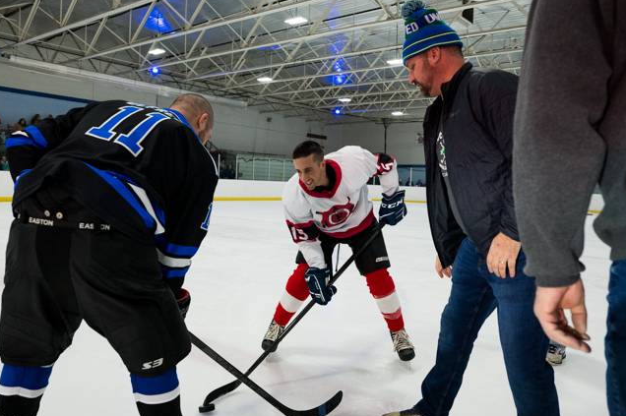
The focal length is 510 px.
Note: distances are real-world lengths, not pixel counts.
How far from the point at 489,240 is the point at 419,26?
61cm

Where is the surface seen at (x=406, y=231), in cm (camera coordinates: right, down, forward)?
(132, 33, 739)

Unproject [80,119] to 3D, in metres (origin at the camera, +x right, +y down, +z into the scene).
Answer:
(-0.63, -0.24, 1.34)

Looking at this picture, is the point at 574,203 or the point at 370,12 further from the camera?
the point at 370,12

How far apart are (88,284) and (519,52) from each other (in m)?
13.7

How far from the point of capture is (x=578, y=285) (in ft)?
2.17

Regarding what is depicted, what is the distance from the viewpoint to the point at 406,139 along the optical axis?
2297 cm

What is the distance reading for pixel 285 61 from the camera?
1223cm

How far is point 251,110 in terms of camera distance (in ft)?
68.9

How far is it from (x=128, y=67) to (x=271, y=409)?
601 inches

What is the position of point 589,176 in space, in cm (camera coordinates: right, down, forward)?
(32, -4, 60)

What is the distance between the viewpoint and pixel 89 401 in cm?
175

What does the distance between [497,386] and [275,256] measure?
9.96ft

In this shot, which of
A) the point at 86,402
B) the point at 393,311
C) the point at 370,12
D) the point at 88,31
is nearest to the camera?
the point at 86,402

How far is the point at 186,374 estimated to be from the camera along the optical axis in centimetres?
204

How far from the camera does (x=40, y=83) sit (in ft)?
46.9

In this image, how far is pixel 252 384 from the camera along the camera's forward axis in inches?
65.6

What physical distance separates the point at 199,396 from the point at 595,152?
5.34 feet

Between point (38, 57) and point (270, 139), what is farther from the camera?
point (270, 139)

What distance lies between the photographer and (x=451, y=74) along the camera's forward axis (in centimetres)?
141

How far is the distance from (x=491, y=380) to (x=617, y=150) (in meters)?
1.73

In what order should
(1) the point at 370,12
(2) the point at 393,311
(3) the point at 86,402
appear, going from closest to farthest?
(3) the point at 86,402 < (2) the point at 393,311 < (1) the point at 370,12
